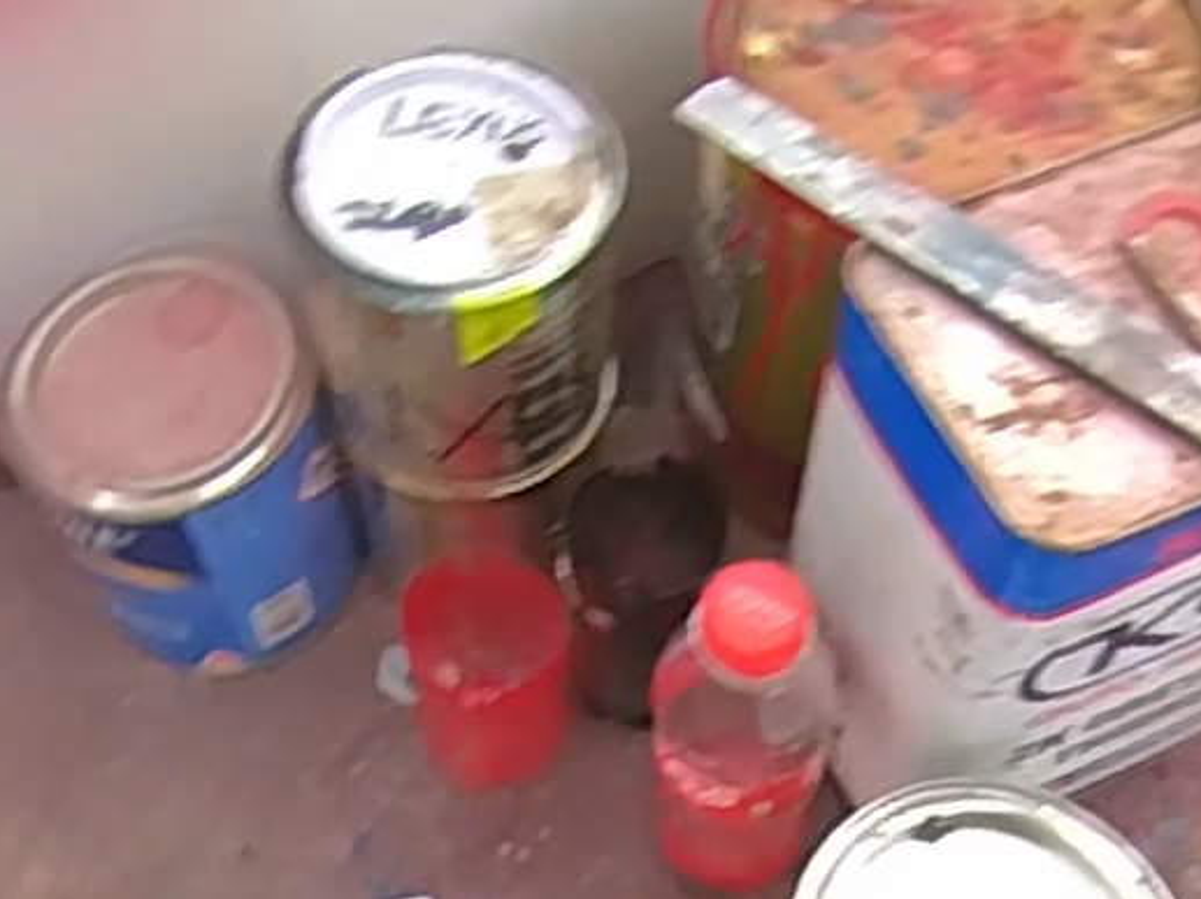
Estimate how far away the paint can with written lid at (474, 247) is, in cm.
52.9
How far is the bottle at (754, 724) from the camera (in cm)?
50.6
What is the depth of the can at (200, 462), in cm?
59.6
